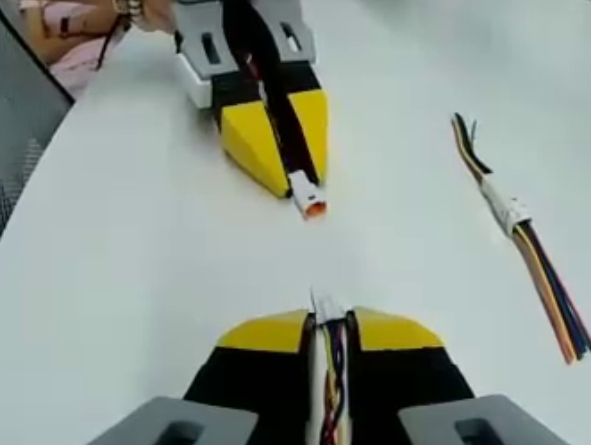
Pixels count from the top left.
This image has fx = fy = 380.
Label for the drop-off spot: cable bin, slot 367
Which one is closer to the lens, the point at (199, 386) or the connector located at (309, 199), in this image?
The point at (199, 386)

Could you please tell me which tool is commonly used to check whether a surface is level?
A spirit level

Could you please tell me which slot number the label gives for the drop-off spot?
Slot 367

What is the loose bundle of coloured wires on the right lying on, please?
A white table

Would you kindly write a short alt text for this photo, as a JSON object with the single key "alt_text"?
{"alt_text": "Yellow-tipped grippers holding white wire connectors above a white table"}

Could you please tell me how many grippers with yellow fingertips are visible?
Two grippers

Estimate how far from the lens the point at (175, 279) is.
15.2 cm

